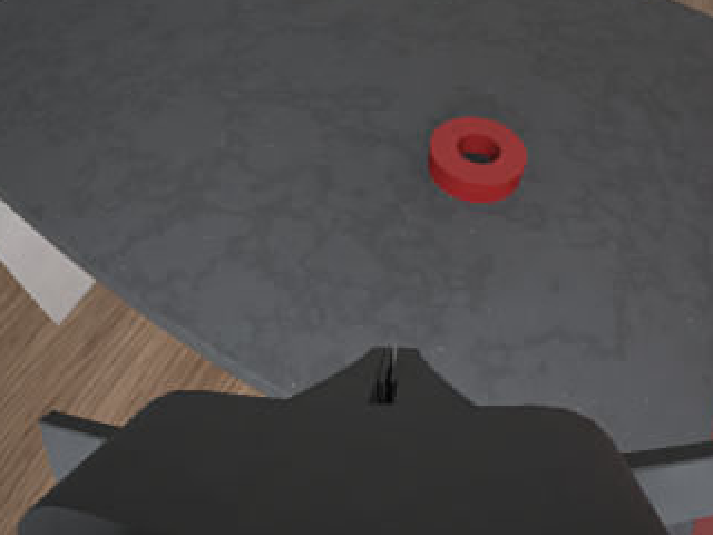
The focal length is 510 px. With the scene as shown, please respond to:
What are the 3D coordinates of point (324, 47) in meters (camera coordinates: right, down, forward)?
(-0.035, -0.205, 0.454)

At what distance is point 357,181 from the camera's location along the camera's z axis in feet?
1.174

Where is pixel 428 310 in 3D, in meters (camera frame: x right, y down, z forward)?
(0.042, 0.026, 0.301)

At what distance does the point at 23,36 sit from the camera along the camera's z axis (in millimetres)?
495

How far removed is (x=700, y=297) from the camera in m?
0.297

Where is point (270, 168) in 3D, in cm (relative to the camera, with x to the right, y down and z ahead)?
(-6.3, -7.1, 36.6)

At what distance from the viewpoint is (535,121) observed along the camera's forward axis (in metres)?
0.395

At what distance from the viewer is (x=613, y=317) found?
293 mm

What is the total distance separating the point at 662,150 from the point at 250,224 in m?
0.343

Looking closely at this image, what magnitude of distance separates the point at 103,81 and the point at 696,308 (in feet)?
1.756

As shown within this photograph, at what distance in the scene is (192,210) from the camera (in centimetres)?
34.4

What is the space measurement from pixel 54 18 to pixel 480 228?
0.569m

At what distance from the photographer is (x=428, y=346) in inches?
11.34

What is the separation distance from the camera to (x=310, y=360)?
0.285 m

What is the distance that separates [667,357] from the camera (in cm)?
27.5
